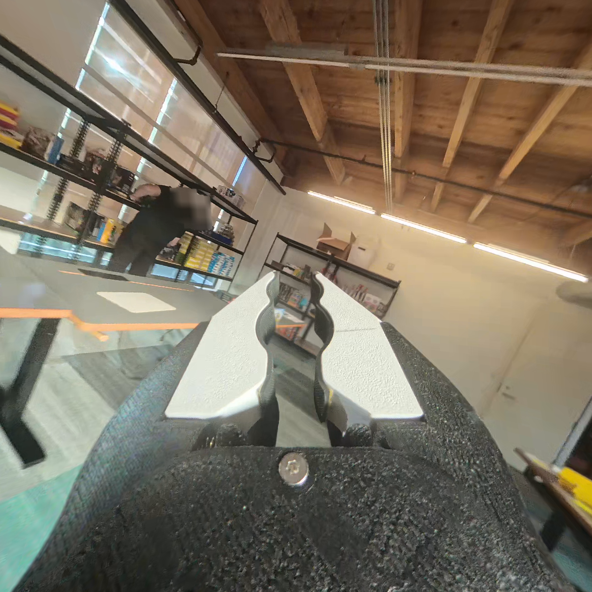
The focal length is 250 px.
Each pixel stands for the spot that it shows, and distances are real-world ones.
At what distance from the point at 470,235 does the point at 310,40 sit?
359.9cm

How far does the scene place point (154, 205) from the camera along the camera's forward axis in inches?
94.73

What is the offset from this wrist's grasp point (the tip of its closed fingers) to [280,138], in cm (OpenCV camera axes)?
(-30.0, -297.2, 454.8)

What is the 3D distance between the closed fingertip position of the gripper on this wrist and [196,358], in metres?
0.09

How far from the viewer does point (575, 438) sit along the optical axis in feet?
11.19

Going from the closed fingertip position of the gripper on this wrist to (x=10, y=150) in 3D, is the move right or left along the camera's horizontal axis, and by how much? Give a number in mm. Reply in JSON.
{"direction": "left", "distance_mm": 2020}

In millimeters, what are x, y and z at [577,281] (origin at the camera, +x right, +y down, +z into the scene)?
(3785, -188, 3334)

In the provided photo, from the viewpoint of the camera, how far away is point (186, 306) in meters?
1.61

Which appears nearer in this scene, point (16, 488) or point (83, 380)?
point (16, 488)

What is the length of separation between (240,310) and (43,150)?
290.9cm

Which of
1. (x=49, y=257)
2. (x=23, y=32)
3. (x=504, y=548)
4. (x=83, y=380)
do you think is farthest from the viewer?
(x=49, y=257)

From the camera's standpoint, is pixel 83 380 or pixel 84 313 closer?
pixel 84 313

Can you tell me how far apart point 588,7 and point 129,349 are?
4.05m

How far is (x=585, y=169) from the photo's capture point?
2628 mm

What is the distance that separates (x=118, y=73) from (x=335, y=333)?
381.1 centimetres

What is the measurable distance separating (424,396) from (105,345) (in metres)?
2.59

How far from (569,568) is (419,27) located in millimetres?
4555

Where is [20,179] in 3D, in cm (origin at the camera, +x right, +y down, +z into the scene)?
(-252.4, -106.9, 227.5)

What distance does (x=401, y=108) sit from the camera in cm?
253.8

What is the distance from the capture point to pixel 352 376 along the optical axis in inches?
2.91

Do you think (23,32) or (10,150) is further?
(23,32)

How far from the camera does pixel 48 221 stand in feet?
7.99

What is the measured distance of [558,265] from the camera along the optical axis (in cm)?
370.4

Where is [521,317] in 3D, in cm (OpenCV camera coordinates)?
(344.2, 32.7, 378.5)

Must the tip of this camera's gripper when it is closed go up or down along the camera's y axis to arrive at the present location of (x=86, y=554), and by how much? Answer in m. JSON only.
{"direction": "down", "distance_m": 0.055}

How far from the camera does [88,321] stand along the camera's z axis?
91.4 cm

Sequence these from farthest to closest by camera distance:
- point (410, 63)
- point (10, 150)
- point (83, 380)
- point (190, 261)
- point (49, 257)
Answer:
point (190, 261), point (49, 257), point (10, 150), point (83, 380), point (410, 63)
